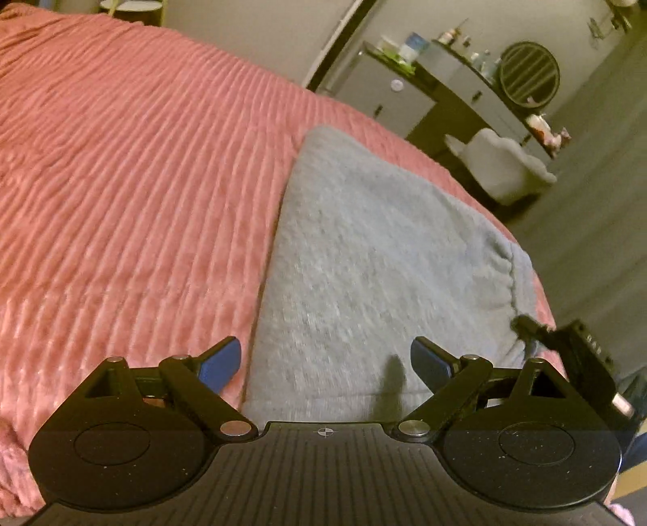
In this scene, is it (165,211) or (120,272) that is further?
(165,211)

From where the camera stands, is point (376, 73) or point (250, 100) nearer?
point (250, 100)

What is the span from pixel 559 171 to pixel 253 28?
181.0cm

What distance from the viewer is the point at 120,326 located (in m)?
0.129

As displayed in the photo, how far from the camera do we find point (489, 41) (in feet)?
3.570

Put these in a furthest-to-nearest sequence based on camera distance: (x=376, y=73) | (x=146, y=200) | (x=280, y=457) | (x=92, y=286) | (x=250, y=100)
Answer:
(x=376, y=73), (x=250, y=100), (x=146, y=200), (x=92, y=286), (x=280, y=457)

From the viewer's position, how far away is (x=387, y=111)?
1.218 metres

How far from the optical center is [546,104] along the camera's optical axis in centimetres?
127.9

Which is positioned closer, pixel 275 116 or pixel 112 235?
pixel 112 235

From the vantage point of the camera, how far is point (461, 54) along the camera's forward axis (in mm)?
1135

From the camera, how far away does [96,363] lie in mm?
111

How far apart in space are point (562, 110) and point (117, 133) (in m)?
2.148

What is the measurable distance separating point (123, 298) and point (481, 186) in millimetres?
1434

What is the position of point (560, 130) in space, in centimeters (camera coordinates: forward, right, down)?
(124.4, 138.4, -82.2)

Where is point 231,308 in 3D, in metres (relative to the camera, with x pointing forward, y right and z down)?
(0.167, -0.053, 0.022)

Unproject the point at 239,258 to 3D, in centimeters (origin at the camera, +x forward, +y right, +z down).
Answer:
(19.0, -5.4, -0.8)

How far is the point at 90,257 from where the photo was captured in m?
0.137

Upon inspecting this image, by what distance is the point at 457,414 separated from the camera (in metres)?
0.066

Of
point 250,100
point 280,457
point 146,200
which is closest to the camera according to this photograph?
point 280,457

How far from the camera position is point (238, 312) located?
0.552 feet

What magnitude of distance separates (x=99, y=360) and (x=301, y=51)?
172.9 cm

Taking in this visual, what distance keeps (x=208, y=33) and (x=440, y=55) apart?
1234 millimetres

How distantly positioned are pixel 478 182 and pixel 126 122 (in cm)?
137.2
